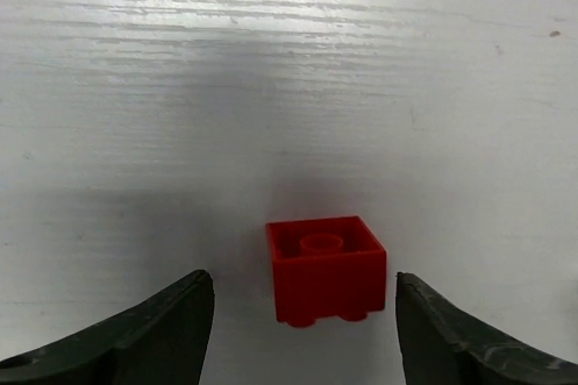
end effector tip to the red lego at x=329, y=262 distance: 2.7 cm
